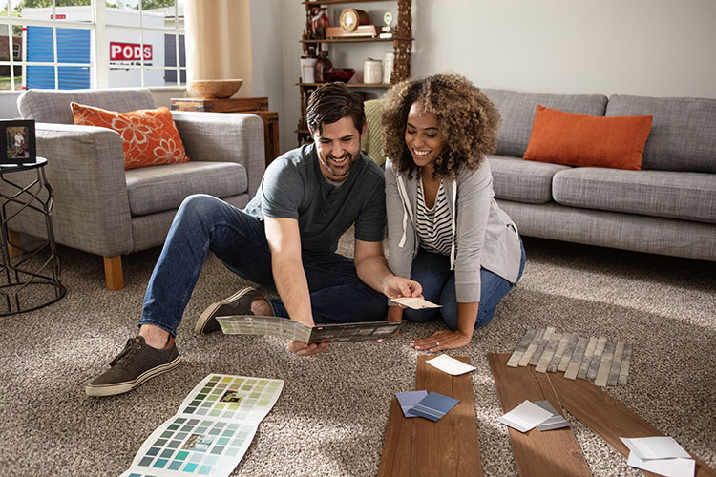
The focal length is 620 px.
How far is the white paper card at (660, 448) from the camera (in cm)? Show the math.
Edge pixels: (620, 438), (691, 457)
Physical span ≈ 17.2 cm
Span in pixels = sqrt((691 - 620)^2 + (457 - 438)^2) = 73 px
Depth = focal length * physical span / span in pixels = 620 * 17.2 / 73 = 146.1 cm
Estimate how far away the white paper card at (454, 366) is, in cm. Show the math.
Edge pixels: (425, 361), (476, 368)
Physical span ≈ 15.0 cm
Span in pixels = sqrt((476 - 425)^2 + (368 - 361)^2) = 51 px
Depth = focal length * physical span / span in pixels = 620 * 15.0 / 51 = 182.4 cm
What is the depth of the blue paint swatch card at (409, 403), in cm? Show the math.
Edge pixels: (395, 394), (427, 394)
Physical span ≈ 8.4 cm
Span in pixels = 427 - 395 = 32 px
Depth = focal length * physical span / span in pixels = 620 * 8.4 / 32 = 162.8 cm
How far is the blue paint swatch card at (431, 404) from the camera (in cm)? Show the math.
Edge pixels: (409, 412), (458, 401)
Physical span ≈ 13.0 cm
Span in pixels = sqrt((458 - 409)^2 + (412 - 401)^2) = 50 px
Depth = focal length * physical span / span in pixels = 620 * 13.0 / 50 = 161.2 cm
